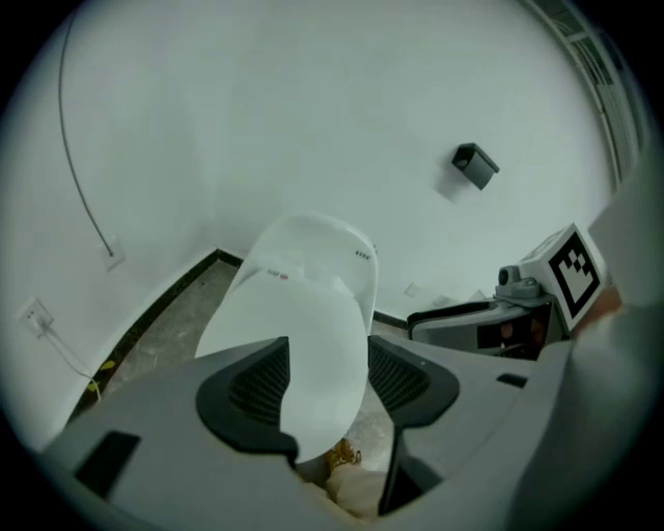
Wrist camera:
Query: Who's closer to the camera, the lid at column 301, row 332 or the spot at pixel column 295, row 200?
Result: The lid at column 301, row 332 sits closer.
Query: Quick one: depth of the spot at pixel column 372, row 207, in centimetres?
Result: Approximately 68.7 centimetres.
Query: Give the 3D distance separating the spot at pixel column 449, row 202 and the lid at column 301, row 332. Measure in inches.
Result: Approximately 32.1 inches.
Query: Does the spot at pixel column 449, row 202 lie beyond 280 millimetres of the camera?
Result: yes
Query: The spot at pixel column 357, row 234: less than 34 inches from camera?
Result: yes
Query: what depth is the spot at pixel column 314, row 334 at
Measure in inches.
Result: I'd estimate 12.9 inches.
